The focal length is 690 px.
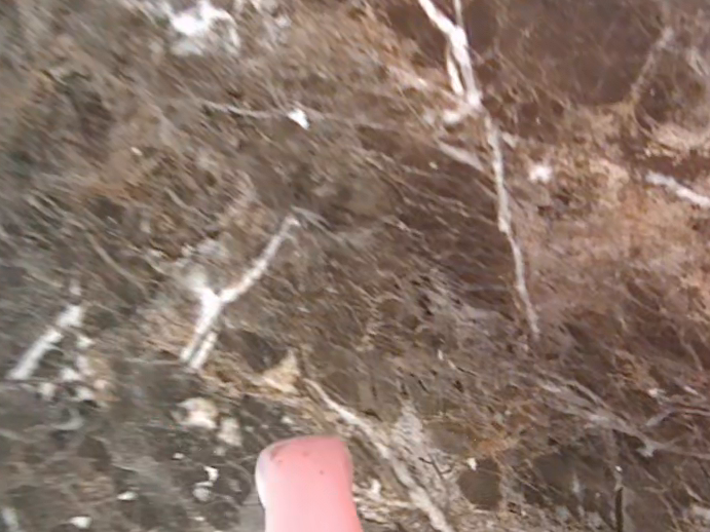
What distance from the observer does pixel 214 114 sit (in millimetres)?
305

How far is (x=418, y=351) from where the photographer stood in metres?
0.263

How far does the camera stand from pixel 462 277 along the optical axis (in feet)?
0.891

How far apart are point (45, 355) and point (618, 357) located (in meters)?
0.224

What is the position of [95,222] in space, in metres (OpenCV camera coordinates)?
(-0.109, -0.015, 0.294)

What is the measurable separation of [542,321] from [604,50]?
0.109 metres

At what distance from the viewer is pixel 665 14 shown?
0.301 m

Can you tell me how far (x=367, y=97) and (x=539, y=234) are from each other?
0.089m

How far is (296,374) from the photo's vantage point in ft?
0.869

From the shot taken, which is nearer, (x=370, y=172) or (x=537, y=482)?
(x=537, y=482)

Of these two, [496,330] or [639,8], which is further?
[639,8]

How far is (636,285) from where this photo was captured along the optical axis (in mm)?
265

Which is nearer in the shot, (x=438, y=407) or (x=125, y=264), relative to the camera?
(x=438, y=407)

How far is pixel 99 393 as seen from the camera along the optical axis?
269 millimetres

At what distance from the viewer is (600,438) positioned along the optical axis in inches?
9.71

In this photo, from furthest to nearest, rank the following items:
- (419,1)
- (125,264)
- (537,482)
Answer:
1. (419,1)
2. (125,264)
3. (537,482)

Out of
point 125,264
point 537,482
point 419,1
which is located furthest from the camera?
point 419,1

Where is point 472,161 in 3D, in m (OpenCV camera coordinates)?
(0.047, -0.036, 0.287)

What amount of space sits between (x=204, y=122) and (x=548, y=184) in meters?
0.143

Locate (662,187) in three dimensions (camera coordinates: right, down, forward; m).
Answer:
(0.118, -0.026, 0.277)

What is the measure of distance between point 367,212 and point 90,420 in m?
0.134

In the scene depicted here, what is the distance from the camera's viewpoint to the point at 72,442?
26.4 centimetres

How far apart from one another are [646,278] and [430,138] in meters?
0.099
